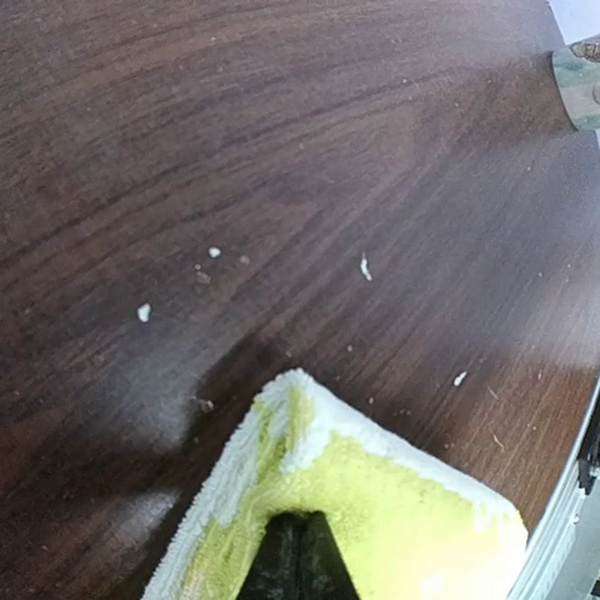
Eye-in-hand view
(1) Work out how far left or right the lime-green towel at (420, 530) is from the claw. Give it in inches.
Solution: Right 1.3 inches
